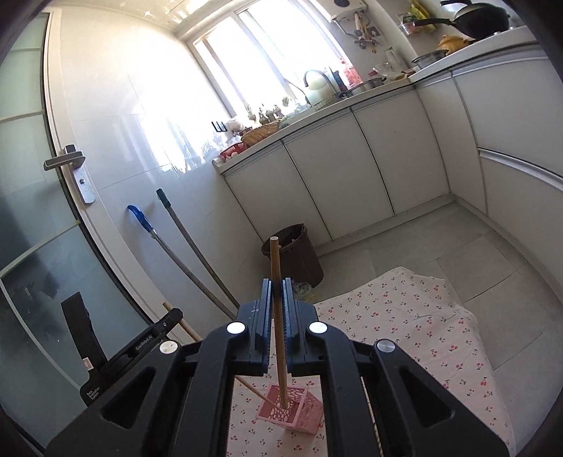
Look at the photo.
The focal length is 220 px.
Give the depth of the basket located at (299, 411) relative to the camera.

24.5 cm.

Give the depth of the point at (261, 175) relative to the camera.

117.3 cm.

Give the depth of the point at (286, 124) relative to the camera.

132.1 cm.

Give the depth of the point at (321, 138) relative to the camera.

102.0 cm.

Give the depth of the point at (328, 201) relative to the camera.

116.5 cm.

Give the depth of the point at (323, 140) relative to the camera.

102.2 cm.

